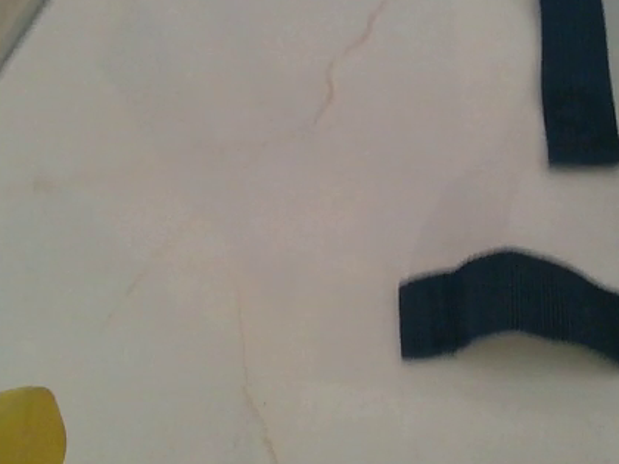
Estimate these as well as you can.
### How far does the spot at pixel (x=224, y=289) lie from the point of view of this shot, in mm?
206 mm.

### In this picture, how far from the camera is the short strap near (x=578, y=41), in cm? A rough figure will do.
21 cm from the camera.

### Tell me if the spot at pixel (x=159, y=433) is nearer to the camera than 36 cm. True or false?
true

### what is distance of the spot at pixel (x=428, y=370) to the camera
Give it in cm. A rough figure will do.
Roughly 17 cm from the viewpoint.

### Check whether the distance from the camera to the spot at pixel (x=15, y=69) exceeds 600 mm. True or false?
false

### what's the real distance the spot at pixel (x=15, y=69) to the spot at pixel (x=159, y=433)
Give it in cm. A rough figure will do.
It comes to 21 cm.

